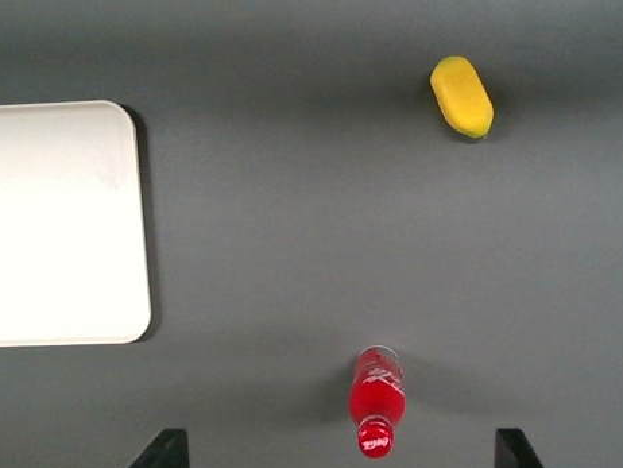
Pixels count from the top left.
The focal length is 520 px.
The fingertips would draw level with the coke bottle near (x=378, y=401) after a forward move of twenty-eight centimetres.
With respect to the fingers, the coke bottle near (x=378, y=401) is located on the right.
